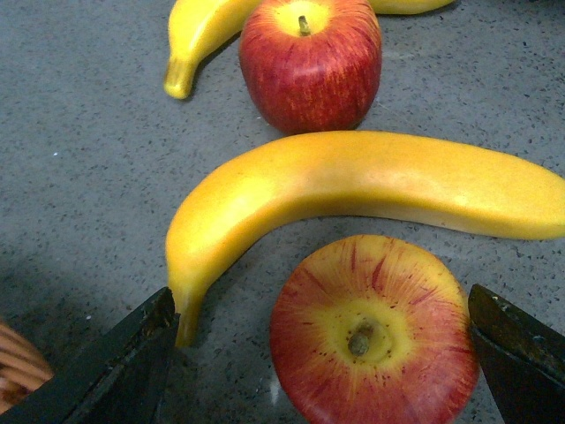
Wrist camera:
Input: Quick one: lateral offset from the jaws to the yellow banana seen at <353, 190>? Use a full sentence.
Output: The side offset from the fingertips to the yellow banana seen at <353, 190> works out to 2 centimeters to the right.
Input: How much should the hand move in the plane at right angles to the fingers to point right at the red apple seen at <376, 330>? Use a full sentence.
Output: The in-plane displacement between the gripper axis and the red apple seen at <376, 330> amounts to 2 centimeters to the right and 1 centimeter down.
